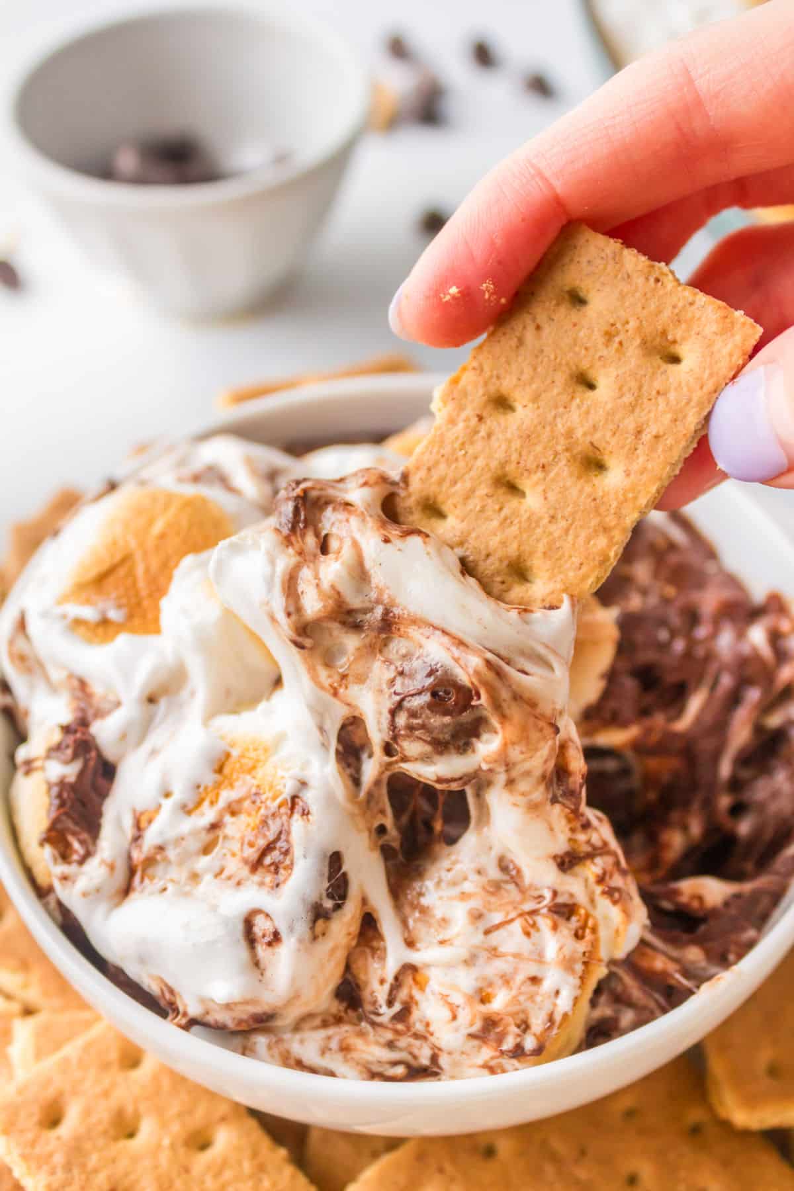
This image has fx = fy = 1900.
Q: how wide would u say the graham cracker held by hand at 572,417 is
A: 0.035 m.
